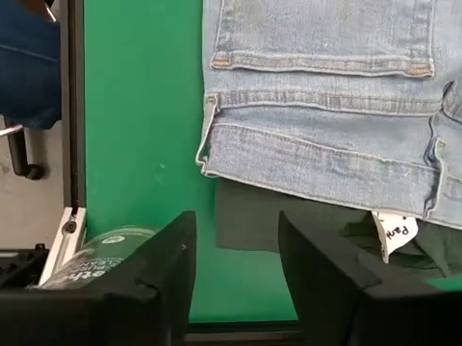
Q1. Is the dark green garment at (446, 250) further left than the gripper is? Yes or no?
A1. No

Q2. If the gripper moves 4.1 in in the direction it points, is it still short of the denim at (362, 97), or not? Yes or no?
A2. Yes

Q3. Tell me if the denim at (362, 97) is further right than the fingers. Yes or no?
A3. Yes

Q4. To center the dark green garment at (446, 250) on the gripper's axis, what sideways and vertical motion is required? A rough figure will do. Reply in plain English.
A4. The in-plane displacement from the gripper axis to the dark green garment at (446, 250) amounts to 19 cm right and 10 cm down.

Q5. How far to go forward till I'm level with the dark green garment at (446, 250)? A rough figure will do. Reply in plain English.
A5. The forward offset of the dark green garment at (446, 250) from the gripper's fingertips along the gripper's pointing direction is 12 cm.

